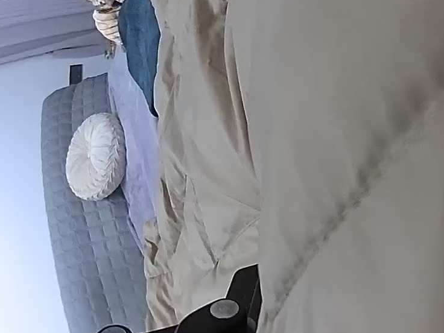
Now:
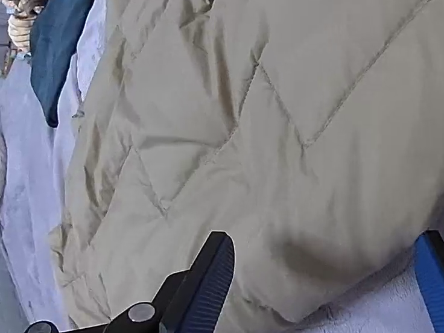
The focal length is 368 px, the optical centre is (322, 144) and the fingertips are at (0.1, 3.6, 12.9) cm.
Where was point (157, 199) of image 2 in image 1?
[209, 244]
